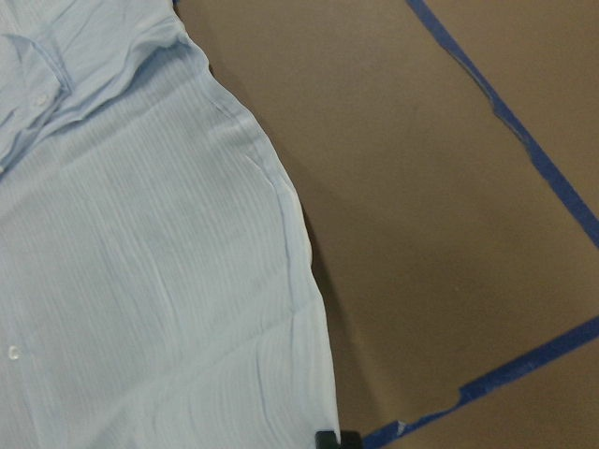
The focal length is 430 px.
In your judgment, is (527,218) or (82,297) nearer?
(527,218)

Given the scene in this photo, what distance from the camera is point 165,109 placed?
1.231ft

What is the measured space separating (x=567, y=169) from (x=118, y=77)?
1.209 ft

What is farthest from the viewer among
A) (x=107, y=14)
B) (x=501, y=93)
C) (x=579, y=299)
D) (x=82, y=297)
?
(x=107, y=14)

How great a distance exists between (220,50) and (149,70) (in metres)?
0.069

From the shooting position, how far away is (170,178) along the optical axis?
36.0cm

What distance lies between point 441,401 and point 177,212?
23.7 cm

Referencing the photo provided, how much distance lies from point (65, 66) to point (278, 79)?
22.7 cm

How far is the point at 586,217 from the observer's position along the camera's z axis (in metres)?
0.258

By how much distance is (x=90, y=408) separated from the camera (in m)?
0.344

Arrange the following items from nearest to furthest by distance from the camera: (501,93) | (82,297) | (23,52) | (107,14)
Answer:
(501,93) → (82,297) → (107,14) → (23,52)

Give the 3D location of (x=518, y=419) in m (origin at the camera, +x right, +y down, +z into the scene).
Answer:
(0.126, 0.114, 0.251)

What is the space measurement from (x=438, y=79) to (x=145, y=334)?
291 mm

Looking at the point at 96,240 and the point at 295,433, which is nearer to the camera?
the point at 295,433

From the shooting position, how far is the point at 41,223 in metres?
0.393

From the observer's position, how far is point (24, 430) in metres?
0.358

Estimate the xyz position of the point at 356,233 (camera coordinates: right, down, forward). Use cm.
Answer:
(3.9, 0.7, 30.2)

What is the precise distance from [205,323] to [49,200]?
0.198 m

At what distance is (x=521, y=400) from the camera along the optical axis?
0.252 meters

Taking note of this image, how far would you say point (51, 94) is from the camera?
418 mm

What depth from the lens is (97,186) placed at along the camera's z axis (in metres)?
0.379

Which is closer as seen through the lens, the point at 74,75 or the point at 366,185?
the point at 366,185

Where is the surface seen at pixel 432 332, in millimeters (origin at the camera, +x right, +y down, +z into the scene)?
(84, 69, 274)
